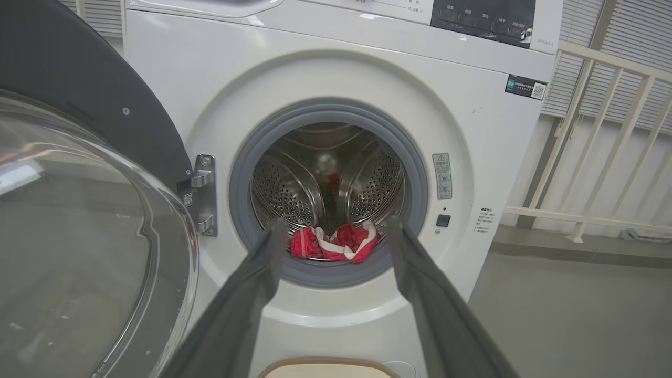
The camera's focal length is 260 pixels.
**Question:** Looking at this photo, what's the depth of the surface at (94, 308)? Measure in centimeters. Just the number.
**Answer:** 26.8

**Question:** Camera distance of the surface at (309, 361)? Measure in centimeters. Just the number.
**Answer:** 52.5

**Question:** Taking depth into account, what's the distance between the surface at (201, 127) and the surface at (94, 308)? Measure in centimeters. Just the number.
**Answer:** 26.0

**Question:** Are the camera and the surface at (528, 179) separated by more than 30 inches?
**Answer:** yes

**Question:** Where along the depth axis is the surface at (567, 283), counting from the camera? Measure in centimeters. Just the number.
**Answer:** 121.2

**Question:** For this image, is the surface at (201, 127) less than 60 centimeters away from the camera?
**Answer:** yes

